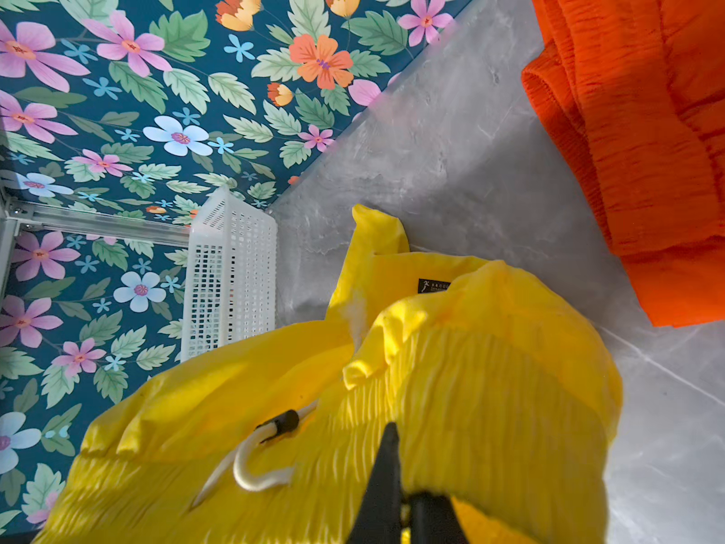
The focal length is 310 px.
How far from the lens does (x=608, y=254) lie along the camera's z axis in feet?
0.624

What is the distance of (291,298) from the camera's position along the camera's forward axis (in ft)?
1.854

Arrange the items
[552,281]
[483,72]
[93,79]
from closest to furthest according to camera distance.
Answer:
1. [552,281]
2. [483,72]
3. [93,79]

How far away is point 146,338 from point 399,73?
0.745 m

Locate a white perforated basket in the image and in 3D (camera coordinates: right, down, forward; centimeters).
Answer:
[231,282], at (-21.2, 1.5, 53.8)

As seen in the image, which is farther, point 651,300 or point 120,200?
point 120,200

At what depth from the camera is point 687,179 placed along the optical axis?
13.0cm

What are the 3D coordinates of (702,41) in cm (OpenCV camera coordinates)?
(18.5, -11.9, 13.8)

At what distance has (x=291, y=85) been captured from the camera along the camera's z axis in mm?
426

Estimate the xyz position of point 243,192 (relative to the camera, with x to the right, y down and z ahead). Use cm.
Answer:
(-24.3, -15.8, 67.1)

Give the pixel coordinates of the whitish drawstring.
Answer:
(242, 463)

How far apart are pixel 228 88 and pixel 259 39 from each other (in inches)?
3.52

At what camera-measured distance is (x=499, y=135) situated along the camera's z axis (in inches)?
10.39

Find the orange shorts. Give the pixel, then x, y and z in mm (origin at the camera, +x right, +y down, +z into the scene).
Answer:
[702, 164], at (167, -49, 126)

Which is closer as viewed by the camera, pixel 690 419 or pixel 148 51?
pixel 690 419

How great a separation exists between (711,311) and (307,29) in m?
0.437

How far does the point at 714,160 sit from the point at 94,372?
936 mm

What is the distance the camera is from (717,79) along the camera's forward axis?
0.134 m

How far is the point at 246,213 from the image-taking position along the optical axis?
0.585 metres

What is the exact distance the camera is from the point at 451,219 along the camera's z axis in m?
0.299
